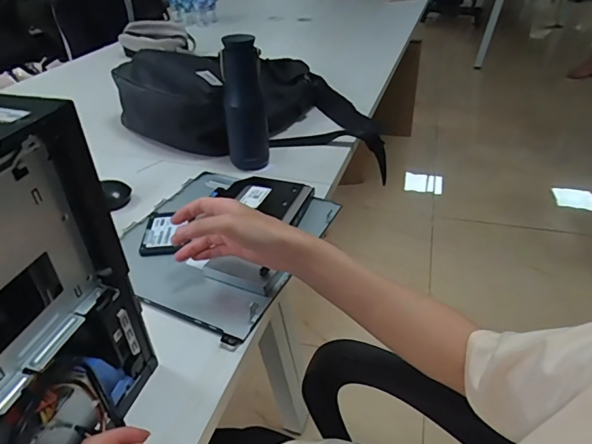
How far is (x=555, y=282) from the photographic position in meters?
1.60

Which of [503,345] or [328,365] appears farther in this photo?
[328,365]

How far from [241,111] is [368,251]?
3.950ft

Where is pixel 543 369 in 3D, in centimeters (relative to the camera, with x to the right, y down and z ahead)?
(20.4, 12.1, 36.7)

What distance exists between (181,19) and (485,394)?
1.96 meters

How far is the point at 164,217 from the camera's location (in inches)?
26.72

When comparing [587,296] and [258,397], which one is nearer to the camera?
[258,397]

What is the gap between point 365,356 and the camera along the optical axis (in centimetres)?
56.6

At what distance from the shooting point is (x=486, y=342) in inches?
17.74

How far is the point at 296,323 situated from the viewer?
137.5 cm

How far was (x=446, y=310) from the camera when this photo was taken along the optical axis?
48.0 cm

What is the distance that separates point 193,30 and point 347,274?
68.70 inches

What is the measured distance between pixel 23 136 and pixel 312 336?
1197 millimetres

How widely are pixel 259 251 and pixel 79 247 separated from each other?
0.18 meters

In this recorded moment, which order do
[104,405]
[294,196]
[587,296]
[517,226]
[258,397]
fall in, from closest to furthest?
1. [104,405]
2. [294,196]
3. [258,397]
4. [587,296]
5. [517,226]

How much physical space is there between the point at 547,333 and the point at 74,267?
404mm

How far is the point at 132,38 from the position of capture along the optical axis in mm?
1481

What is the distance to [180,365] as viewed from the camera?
471mm

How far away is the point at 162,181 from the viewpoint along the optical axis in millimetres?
781

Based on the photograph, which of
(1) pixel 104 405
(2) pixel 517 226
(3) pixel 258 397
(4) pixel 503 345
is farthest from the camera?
(2) pixel 517 226

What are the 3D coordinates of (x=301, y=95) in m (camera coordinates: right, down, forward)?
(0.013, -0.288, 1.012)

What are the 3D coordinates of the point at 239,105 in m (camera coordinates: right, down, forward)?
(-0.096, -0.196, 0.752)

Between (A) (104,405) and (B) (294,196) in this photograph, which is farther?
(B) (294,196)
